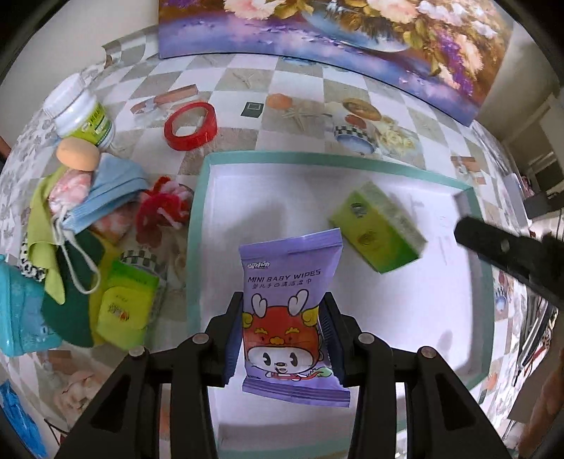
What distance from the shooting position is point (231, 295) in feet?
0.490

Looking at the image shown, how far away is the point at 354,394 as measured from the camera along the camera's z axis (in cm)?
13.7

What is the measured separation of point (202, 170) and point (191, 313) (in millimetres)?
97

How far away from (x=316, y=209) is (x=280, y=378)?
4.99 inches

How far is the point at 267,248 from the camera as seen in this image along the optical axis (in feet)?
0.370

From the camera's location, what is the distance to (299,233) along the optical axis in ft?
0.545

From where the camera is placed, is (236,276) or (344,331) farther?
(236,276)

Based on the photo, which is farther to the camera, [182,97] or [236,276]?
[182,97]

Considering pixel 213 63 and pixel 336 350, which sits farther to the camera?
pixel 213 63

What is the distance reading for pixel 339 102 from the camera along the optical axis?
21.6 centimetres

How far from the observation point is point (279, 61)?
231mm

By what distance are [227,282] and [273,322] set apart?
0.063 metres

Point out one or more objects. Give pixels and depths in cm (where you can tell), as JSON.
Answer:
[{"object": "flower painting", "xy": [335, 28]}, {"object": "green tissue pack", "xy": [379, 230], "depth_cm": 13.1}, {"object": "red tape ring", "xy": [190, 123]}, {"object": "blue face mask", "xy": [112, 186], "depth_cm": 13.1}, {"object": "orange sponge", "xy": [77, 155]}, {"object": "yellow-green pack", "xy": [123, 303], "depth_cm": 11.9}]

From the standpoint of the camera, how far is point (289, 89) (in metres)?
0.213

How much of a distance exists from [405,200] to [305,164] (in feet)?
0.358

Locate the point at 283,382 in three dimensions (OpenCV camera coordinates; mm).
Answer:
(1, 75, 99)

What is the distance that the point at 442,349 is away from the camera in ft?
0.504

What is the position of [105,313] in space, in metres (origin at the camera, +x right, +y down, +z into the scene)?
(-0.130, 0.053, 0.115)
